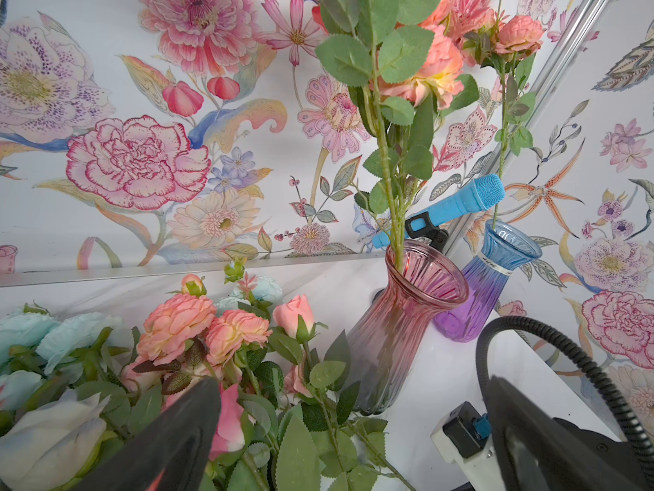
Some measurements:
If you stood in front of the camera looking at it, would the blue microphone seen at (481, 193) be on your right? Answer in JSON. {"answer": "no"}
Which sideways error, right or left from the camera's view, does the gripper have when the blue microphone seen at (481, 193) is the reference? Answer in JSON. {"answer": "left"}
Does reaching the blue microphone seen at (481, 193) with the camera take a longer move than reaching the stem seen at (247, 457)? Answer in JSON. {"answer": "yes"}
Should the photographer's focus distance for the blue microphone seen at (481, 193) be set nearer or farther compared with that for the stem seen at (247, 457)? Answer in JSON. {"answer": "farther"}
